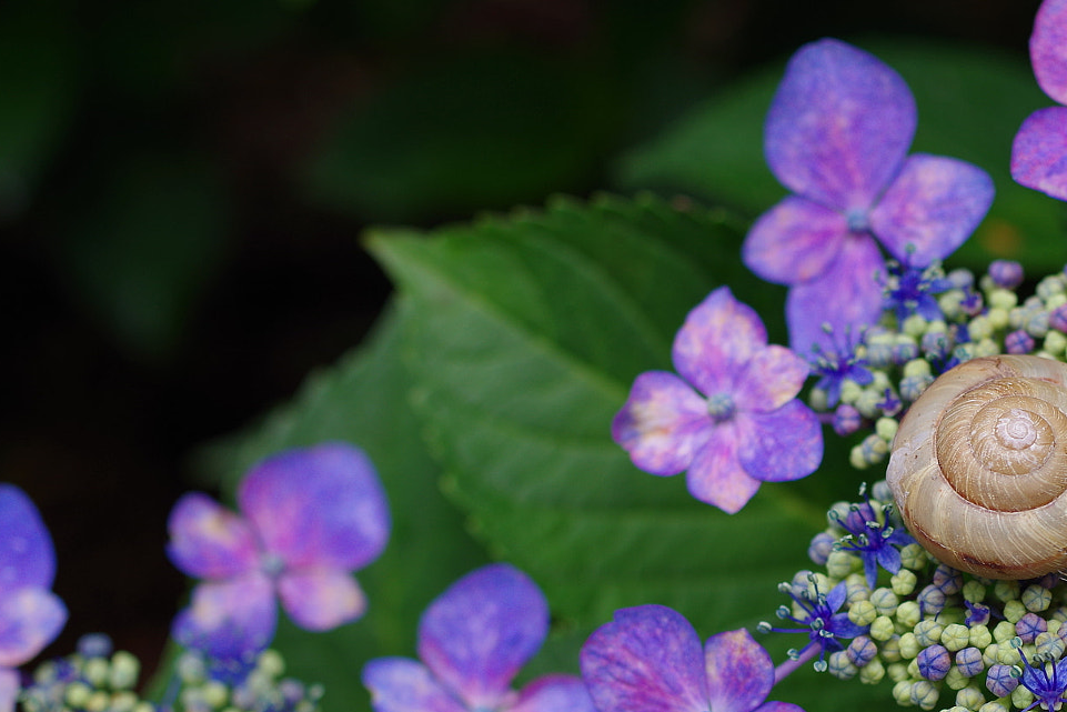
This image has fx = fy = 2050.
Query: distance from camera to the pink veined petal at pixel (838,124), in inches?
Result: 9.2 in
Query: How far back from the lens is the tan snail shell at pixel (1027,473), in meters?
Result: 0.194 m
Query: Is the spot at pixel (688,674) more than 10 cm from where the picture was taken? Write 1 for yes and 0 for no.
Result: 1
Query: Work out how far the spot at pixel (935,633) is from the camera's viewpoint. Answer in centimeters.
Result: 20.6 cm
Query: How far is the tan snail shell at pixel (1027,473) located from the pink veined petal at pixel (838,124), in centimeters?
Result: 6.0 cm
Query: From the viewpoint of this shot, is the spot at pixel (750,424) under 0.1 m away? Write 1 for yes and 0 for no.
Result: 0
